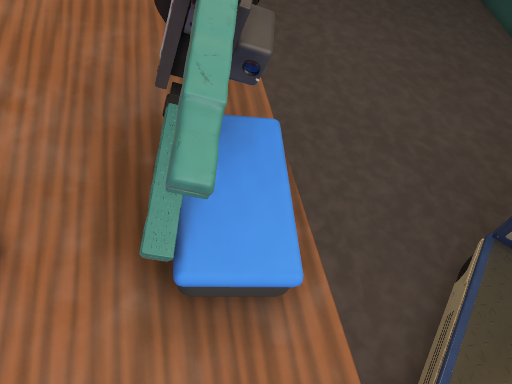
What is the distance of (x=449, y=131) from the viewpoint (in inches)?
62.84

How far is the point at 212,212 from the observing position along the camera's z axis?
27.2 cm

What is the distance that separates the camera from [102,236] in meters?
0.286

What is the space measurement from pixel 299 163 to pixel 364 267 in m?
0.371

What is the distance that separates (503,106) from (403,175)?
0.663 m

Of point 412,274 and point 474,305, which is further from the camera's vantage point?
point 412,274

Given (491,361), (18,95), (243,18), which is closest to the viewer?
(243,18)

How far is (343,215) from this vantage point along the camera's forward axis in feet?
4.199

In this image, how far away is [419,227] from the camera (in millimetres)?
1309

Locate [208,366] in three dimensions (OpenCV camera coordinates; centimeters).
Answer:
(-2.7, 9.8, 25.2)

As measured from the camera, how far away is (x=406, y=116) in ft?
5.245

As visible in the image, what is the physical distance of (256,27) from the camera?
259mm

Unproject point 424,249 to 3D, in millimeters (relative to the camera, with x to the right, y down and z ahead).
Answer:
(476, 162, 1265)

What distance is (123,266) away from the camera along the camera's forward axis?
10.90 inches

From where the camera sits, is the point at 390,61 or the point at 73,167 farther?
the point at 390,61

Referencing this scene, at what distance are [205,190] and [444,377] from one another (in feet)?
2.943

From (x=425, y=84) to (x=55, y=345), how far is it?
68.96 inches

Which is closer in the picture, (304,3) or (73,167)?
(73,167)

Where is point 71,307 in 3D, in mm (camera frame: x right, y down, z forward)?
(-106, 66, 256)

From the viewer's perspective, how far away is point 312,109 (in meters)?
1.522

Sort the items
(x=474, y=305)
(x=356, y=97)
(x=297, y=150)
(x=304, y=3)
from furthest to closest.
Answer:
1. (x=304, y=3)
2. (x=356, y=97)
3. (x=297, y=150)
4. (x=474, y=305)

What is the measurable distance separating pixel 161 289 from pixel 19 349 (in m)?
0.080

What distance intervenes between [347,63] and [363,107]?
239mm
